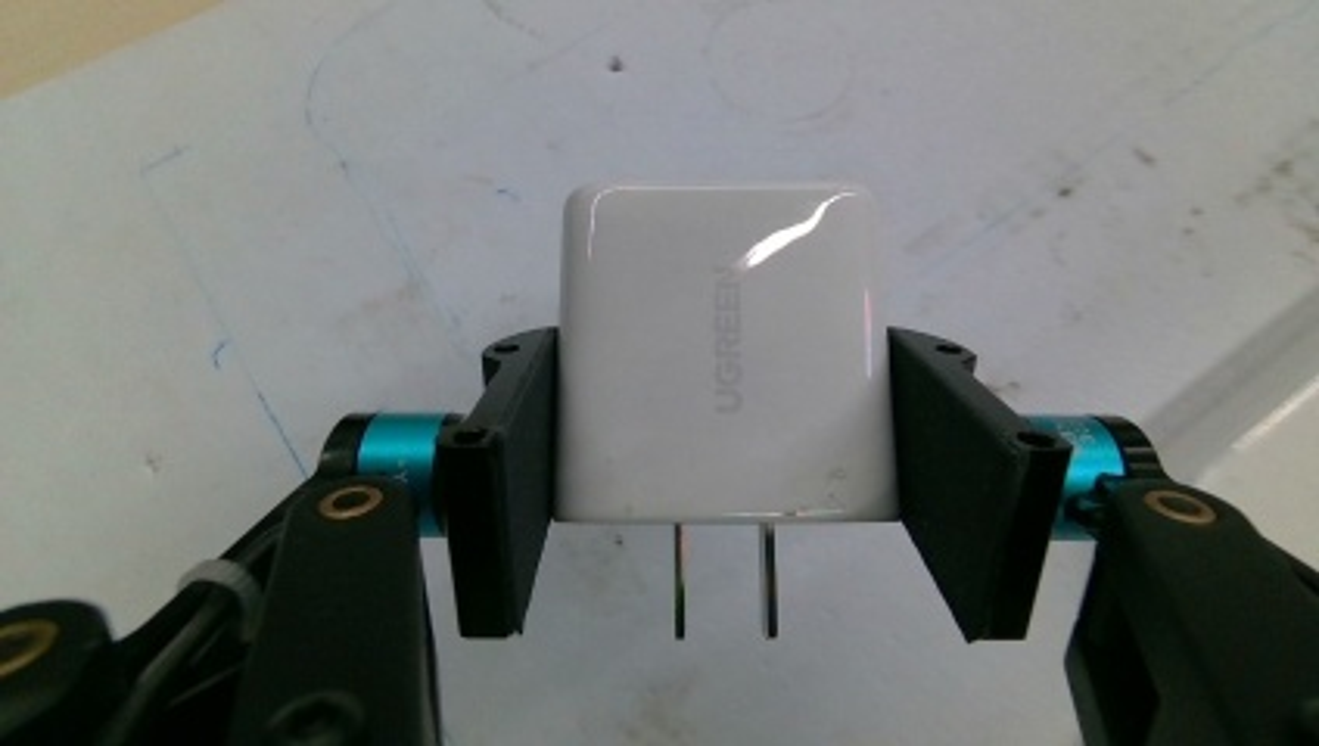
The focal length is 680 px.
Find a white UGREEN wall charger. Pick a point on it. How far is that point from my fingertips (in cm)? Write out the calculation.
Where the fingertips would meet: at (717, 418), depth ≈ 11.4 cm
White UGREEN wall charger: at (726, 427), depth ≈ 9.8 cm
Ahead = object depth - fingertip depth = 9.8 - 11.4 = -1.6 cm
Right of the fingertips ≈ 0.0 cm
Down from the fingertips ≈ 0.0 cm
Total distance = √(ahead² + right² + down²) = √((-1.6)² + 0.0² + 0.0²) = 1.6 cm
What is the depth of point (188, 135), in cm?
21.1
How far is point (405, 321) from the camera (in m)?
0.195
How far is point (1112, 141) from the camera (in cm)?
21.9
